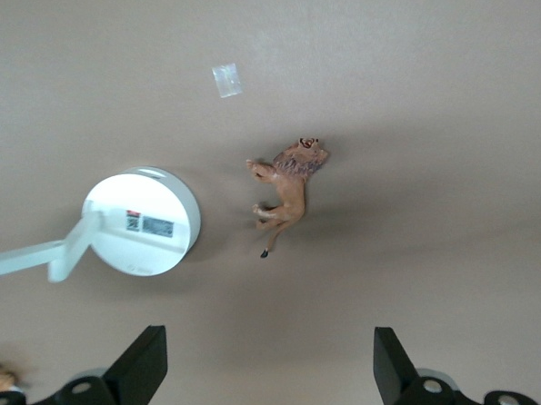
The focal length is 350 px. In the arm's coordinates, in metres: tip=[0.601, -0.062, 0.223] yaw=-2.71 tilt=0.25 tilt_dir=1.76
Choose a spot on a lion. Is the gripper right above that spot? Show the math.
Lion: at (292, 168)
Where the gripper would land: (295, 194)
Gap right in the image ≈ -0.003 m
Gap up in the image ≈ 0.028 m
Image right, in the arm's axes = (cos(yaw), sin(yaw)) = (cos(-2.71), sin(-2.71)) = (-0.908, -0.418)
Image up, in the arm's axes = (-sin(yaw), cos(yaw)) = (0.418, -0.908)
Move = gap right · image right + gap up · image up = -0.003 · (-0.908, -0.418) + 0.028 · (0.418, -0.908) = (0.014, -0.024) m
New position = tip + move = (0.601, -0.062) + (0.014, -0.024) = (0.615, -0.086) m
Length of the move = √(0.014² + (-0.024)²) = 0.028 m
Lined up (within 0.02 m)? 0.028 ≥ 0.02, so no
